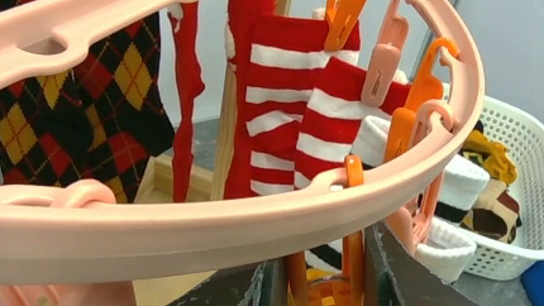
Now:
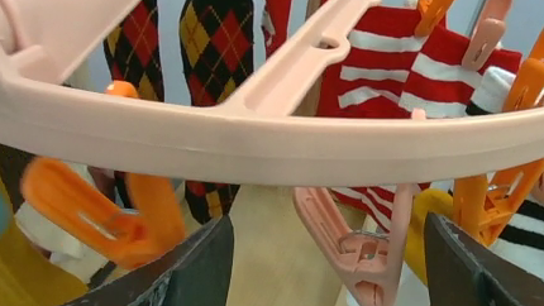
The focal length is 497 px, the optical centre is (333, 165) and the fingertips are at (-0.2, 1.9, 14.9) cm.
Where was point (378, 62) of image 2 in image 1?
[287, 81]
